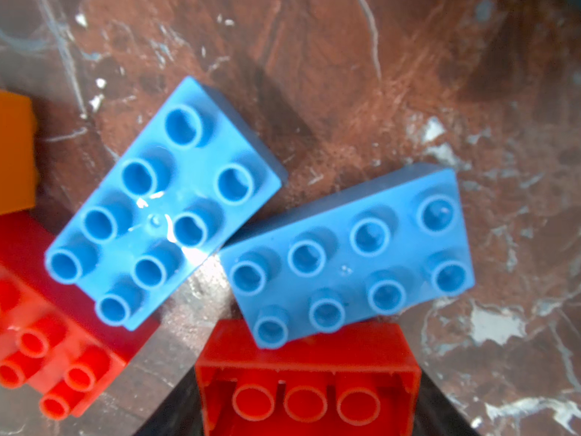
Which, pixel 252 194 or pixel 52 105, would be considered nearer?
pixel 252 194

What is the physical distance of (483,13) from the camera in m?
0.065

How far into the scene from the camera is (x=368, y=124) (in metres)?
0.075

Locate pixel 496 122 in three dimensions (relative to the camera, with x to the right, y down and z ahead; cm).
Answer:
(6.1, -2.6, 7.1)

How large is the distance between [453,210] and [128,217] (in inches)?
3.18

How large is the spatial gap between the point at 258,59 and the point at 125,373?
0.125m

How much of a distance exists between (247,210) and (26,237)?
8.0 cm

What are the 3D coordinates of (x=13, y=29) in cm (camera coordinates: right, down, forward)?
(-8.0, -5.1, 7.7)

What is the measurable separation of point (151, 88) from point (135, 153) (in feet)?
0.087

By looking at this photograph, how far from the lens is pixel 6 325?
0.083 metres

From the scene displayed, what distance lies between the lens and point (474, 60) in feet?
0.223

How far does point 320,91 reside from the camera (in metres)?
0.074

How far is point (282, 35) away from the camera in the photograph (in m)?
0.071

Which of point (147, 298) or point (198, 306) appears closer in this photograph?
point (147, 298)

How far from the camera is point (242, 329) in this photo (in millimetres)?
86

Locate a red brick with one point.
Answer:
(305,364)

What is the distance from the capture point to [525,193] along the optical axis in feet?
0.249
